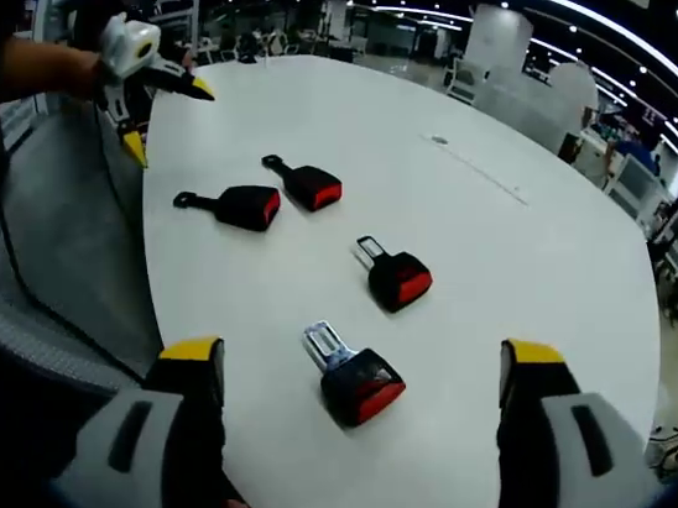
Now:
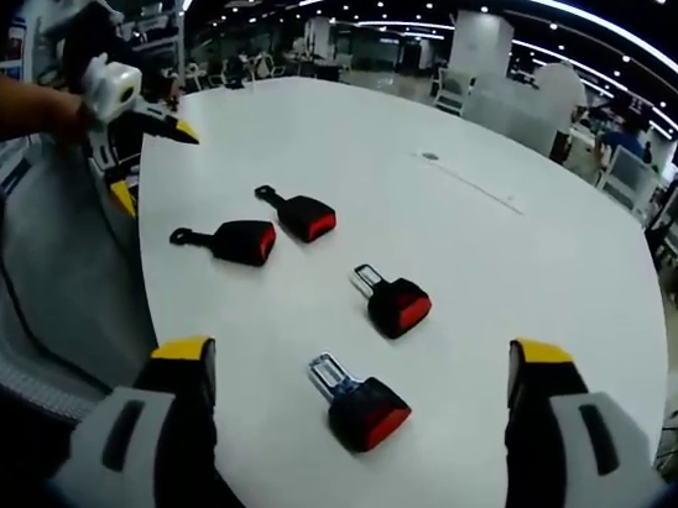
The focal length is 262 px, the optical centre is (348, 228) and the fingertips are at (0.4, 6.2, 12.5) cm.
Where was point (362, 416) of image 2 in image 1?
[354, 389]
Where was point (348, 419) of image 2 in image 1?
[340, 391]
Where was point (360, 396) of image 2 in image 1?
[354, 367]
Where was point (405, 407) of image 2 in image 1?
[399, 381]
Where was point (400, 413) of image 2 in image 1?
[394, 388]
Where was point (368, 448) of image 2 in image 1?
[359, 422]
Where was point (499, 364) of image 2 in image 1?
[494, 359]
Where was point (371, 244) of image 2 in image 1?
[376, 217]
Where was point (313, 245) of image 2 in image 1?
[317, 214]
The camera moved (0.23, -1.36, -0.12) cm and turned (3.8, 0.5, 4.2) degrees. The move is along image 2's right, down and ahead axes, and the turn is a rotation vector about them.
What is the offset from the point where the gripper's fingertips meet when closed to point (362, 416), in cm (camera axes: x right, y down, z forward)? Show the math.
Match in image 1: (354, 389)
Lens distortion: too large to triangulate
Estimated depth ~ 14.6 cm
Right of the camera ~ 0.9 cm
Down from the camera ~ 12.9 cm
Offset = (right, down, depth) - fingertips = (0.9, 12.9, 14.6) - (0.4, 6.2, 12.5) = (0.5, 6.7, 2.1) cm
Between the fingers? no
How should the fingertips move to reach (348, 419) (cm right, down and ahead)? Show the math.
Match in image 1: (340, 391)
Lens distortion: too large to triangulate
Estimated depth ~ 14.7 cm
Right of the camera ~ 0.0 cm
Down from the camera ~ 13.3 cm
Offset = (right, down, depth) - fingertips = (0.0, 13.3, 14.7) - (0.4, 6.2, 12.5) = (-0.4, 7.1, 2.2) cm
Between the fingers? no
